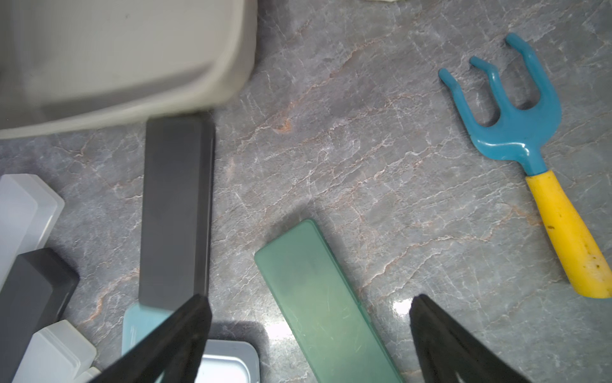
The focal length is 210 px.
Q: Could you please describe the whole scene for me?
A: A small three-pronged hand fork lies on the right of a grey, marble-patterned surface, with a long green box-like object near the bottom center. On the left are several black, white and light blue box-like objects, with part of a pale grey container at the top left. Two dark gripper fingers reach in from the bottom edge.
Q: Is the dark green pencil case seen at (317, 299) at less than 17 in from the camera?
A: Yes
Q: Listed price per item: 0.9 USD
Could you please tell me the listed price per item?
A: 0.9 USD
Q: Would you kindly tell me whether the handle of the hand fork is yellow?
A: Yes, the handle is yellow.
